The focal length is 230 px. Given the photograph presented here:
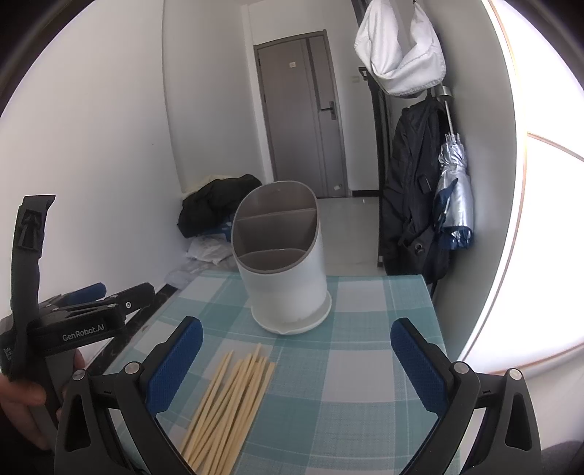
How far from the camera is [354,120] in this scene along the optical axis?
2002 mm

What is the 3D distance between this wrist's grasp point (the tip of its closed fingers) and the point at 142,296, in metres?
0.13

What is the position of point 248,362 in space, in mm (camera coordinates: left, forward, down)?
(60, 242, 130)

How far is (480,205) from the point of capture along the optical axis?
0.983 feet

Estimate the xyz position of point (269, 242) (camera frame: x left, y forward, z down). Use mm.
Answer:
(37, 288, -15)

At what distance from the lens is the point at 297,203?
292 mm

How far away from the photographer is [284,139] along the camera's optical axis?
90.38 inches

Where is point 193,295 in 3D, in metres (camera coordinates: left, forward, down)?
(0.199, 0.386, 0.078)

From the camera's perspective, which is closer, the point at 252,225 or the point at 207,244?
the point at 252,225

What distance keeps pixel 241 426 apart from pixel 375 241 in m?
1.39

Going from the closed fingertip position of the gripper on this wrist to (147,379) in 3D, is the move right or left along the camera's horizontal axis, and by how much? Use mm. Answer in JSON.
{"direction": "left", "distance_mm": 53}

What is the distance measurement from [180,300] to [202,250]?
35.96 inches

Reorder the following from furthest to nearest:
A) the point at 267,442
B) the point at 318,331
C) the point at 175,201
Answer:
the point at 175,201 → the point at 318,331 → the point at 267,442

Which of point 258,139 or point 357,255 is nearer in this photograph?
point 357,255

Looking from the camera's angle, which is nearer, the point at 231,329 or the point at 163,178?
the point at 231,329

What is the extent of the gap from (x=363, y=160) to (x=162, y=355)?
2.49m

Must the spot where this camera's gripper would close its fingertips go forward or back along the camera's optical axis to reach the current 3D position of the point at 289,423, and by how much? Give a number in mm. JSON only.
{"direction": "forward", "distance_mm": 41}

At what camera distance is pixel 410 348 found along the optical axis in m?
0.08

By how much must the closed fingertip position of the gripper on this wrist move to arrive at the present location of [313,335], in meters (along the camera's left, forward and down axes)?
(-0.018, 0.149, 0.069)

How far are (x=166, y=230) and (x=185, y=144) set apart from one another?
595 mm

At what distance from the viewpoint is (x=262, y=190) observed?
302 millimetres

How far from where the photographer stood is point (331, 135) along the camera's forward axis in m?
2.15

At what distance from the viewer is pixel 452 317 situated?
1.398 ft

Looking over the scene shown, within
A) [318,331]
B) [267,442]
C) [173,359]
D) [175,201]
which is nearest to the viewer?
[173,359]

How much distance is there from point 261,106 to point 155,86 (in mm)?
1503

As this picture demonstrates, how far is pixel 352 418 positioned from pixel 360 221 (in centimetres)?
169.9

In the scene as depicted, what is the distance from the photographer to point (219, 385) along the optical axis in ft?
0.71
